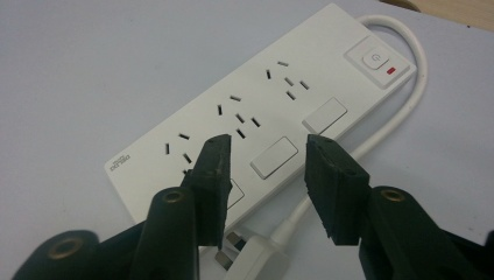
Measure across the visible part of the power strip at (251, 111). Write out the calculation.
Real size ~ 8.4 cm
Endpoints: (226, 76), (295, 172)
Size in pixels = sqrt((295 - 226)**2 + (172 - 76)**2) = 118 px
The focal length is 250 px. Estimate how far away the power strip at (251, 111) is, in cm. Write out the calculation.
Distance from the camera = focal length * real size / size in pixels = 250 * 8.4 / 118 = 17.8 cm
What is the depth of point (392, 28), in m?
0.211
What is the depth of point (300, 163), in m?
0.158
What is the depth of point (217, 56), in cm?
22.2
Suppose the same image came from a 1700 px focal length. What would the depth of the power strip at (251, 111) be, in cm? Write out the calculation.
Distance from the camera = focal length * real size / size in pixels = 1700 * 8.4 / 118 = 121.0 cm
